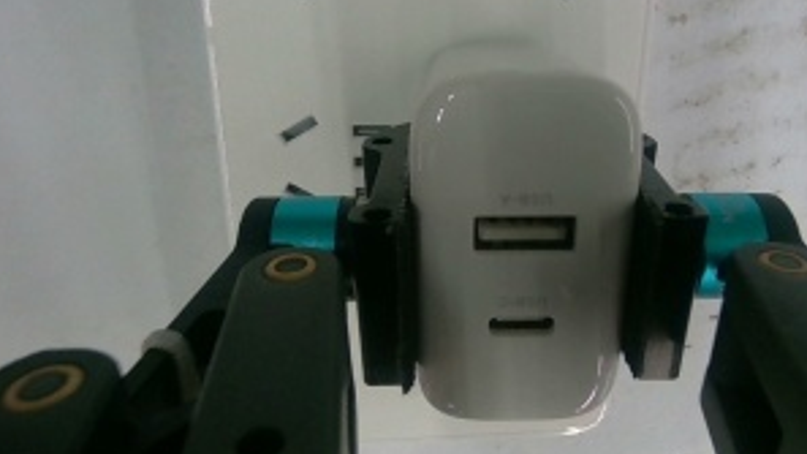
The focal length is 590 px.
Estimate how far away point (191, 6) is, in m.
0.135
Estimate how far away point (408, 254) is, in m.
0.071
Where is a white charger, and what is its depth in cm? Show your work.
Pixel: (525, 129)
Edges: (419, 231), (629, 231)
Apparent span = 629 - 419 = 210 px
Physical span ≈ 2.5 cm
Distance from the camera = focal length · physical span / apparent span = 590 · 2.5 / 210 = 7.0 cm
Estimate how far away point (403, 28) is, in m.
0.112
